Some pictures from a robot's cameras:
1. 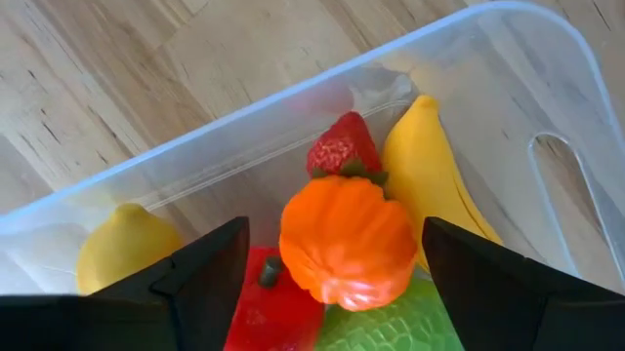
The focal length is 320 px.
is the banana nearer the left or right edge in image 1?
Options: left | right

right

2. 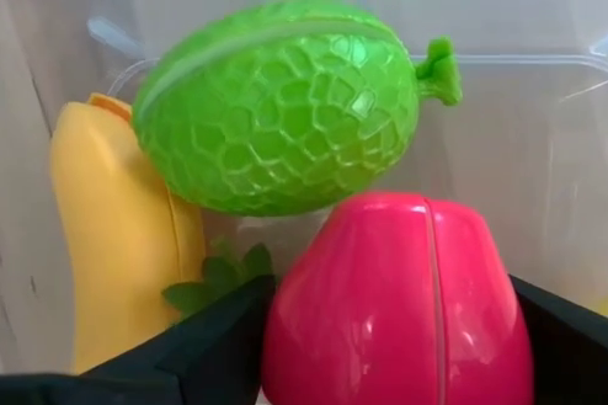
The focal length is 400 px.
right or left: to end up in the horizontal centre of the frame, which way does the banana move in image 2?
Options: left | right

right

